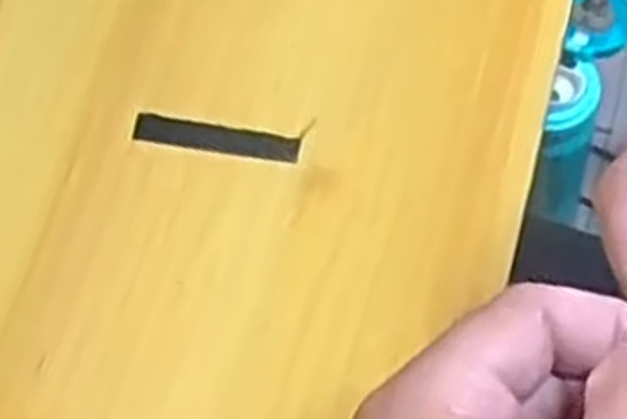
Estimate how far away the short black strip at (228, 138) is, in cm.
41.9
